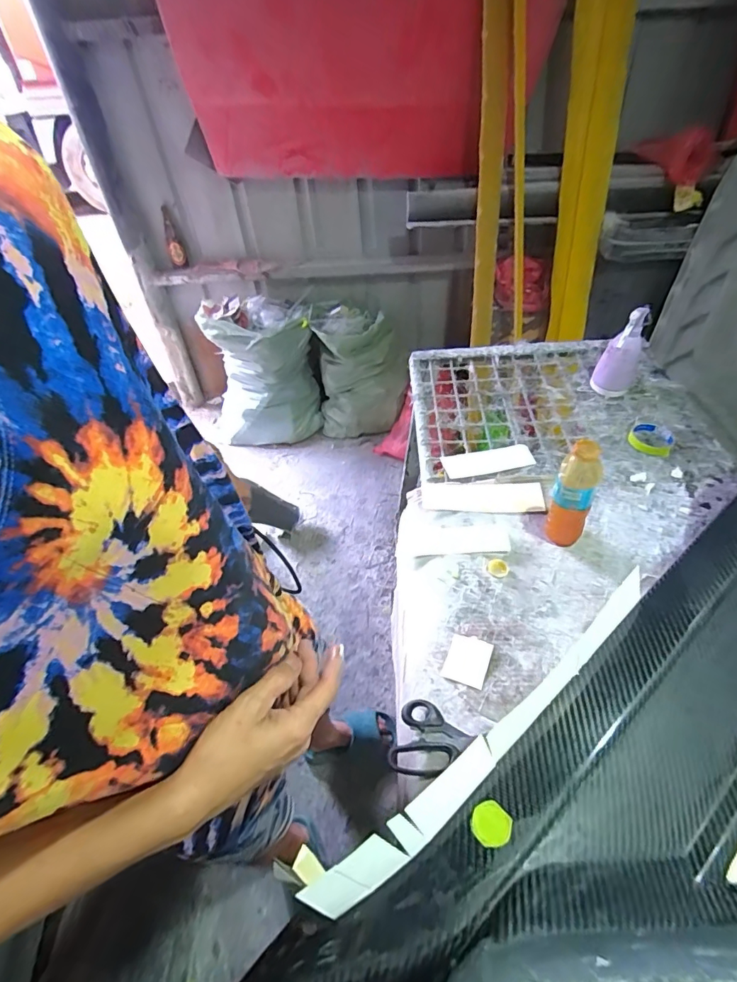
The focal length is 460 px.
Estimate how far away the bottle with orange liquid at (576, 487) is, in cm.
74.4
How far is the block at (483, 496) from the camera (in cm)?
88.7
